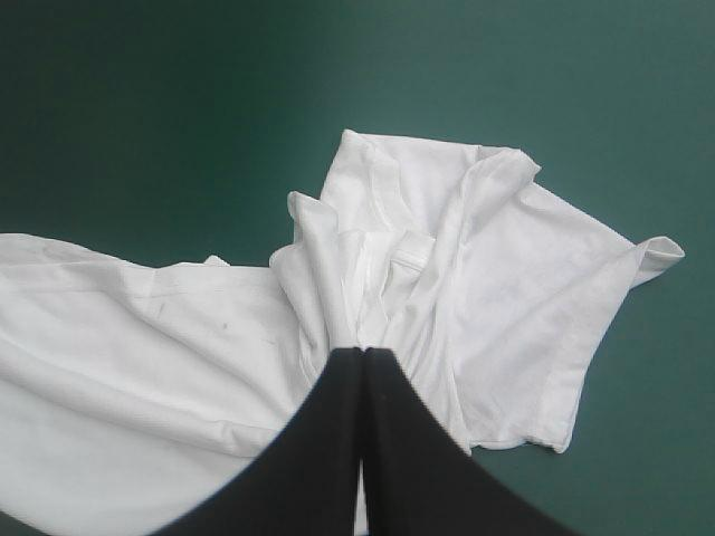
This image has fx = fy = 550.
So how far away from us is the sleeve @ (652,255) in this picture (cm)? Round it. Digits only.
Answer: 39
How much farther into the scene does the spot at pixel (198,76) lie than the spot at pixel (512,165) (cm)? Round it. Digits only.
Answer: 7
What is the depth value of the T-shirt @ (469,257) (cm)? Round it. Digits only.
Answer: 41
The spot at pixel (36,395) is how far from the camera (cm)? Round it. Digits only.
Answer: 39
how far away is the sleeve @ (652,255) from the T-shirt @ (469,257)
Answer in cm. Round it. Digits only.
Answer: 13
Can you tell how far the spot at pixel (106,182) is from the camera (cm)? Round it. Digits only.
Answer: 45
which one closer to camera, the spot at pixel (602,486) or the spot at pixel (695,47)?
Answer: spot at pixel (602,486)
